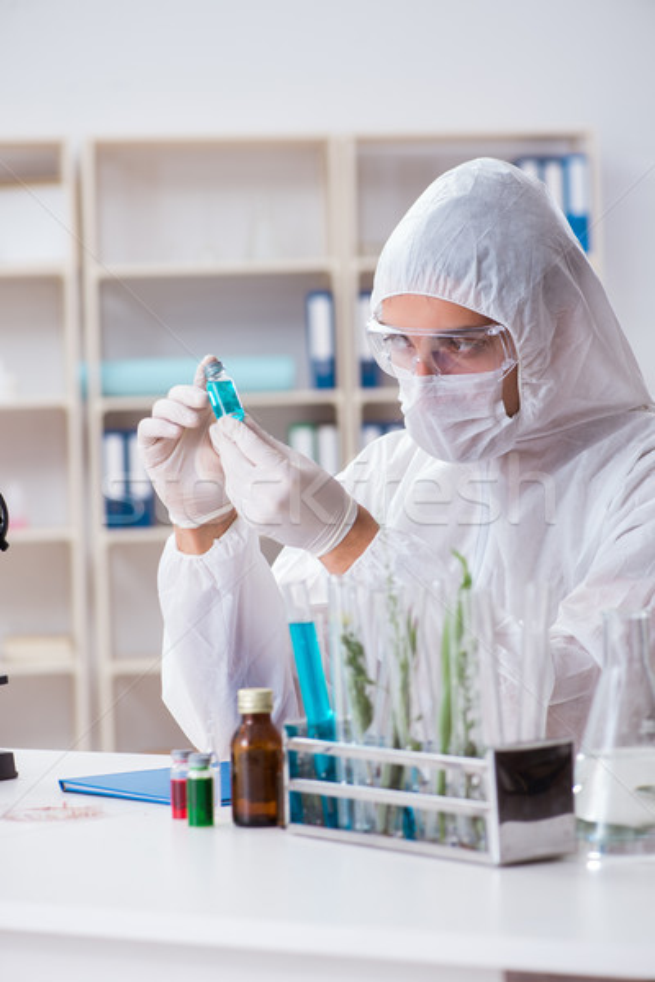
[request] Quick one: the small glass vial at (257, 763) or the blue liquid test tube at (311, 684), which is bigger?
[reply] the blue liquid test tube
